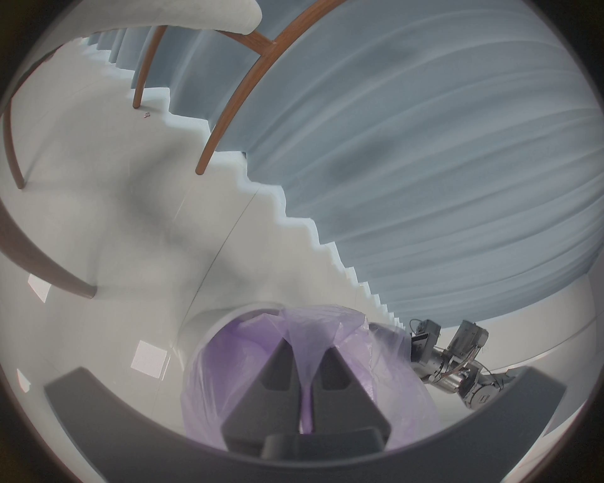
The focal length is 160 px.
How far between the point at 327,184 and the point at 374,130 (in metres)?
0.21

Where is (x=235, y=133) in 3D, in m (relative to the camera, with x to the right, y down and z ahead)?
(-0.202, -0.329, 0.419)

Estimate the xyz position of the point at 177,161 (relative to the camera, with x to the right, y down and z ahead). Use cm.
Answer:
(-36.7, -24.0, 38.0)

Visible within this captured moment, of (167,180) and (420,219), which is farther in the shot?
(420,219)

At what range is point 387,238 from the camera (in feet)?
2.14

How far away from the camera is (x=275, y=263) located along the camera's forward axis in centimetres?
57.2

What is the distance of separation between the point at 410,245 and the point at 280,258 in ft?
1.78

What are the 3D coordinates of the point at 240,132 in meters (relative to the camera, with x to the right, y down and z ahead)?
(-0.185, -0.334, 0.421)

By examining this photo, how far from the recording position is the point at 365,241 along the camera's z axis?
698mm

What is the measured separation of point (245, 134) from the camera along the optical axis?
1.434 feet

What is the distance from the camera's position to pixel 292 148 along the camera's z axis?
415mm

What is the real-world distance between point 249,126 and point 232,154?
147 mm

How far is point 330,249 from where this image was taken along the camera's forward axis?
0.84 metres

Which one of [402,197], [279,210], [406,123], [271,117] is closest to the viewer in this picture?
[406,123]

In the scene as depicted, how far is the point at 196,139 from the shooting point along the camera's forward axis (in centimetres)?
43.0

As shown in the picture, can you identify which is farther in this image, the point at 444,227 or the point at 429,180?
the point at 444,227

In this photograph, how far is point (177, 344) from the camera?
27.3 cm

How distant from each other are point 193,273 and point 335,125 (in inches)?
20.25

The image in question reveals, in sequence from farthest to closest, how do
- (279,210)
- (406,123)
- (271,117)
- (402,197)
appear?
(279,210)
(402,197)
(271,117)
(406,123)

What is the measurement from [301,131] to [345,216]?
14.11 inches

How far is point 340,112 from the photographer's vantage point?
309 mm

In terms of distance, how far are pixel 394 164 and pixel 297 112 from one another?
0.926 ft
